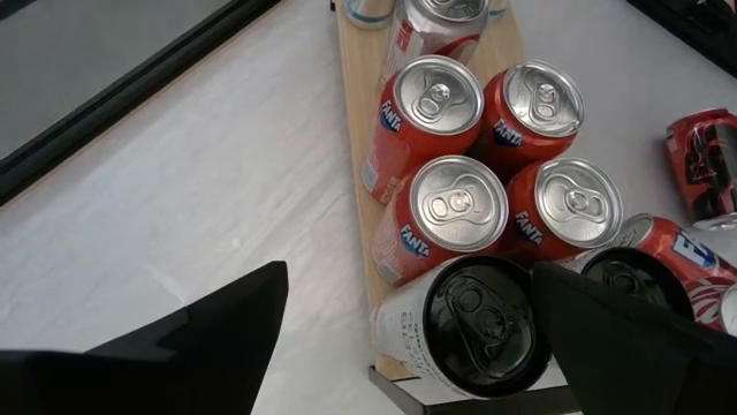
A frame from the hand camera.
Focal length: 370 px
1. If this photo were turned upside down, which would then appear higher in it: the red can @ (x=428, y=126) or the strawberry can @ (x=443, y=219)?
the strawberry can
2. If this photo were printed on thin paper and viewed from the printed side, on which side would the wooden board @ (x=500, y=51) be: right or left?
right
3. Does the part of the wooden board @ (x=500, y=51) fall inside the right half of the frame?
yes
